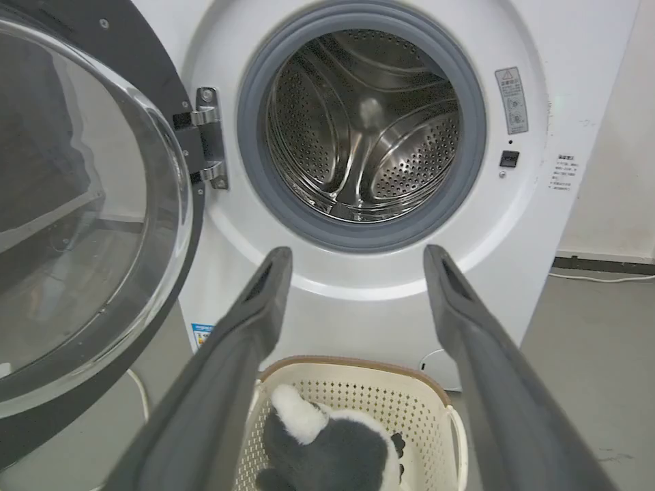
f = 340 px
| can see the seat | no |
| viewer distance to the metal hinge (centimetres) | 48 |
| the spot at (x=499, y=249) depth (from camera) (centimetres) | 47 |
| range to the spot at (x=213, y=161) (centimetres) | 50 |
